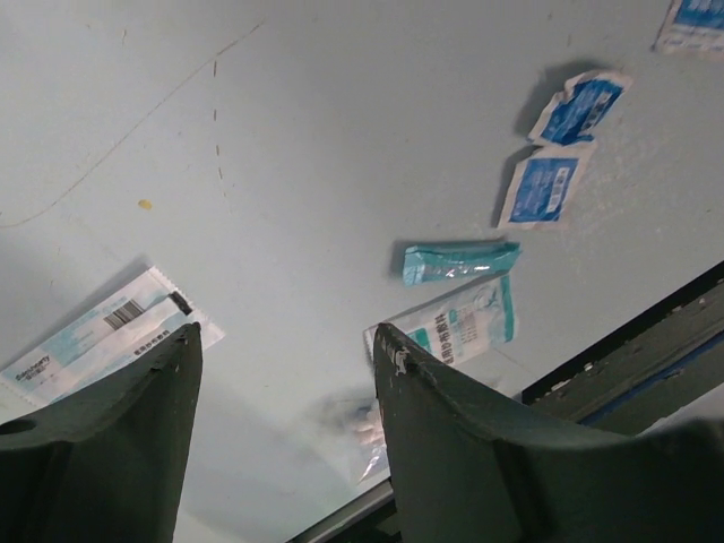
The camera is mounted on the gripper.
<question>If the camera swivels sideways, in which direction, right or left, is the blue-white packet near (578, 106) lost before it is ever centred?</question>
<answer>left</answer>
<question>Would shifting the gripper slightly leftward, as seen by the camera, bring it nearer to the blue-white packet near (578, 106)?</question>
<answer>no</answer>
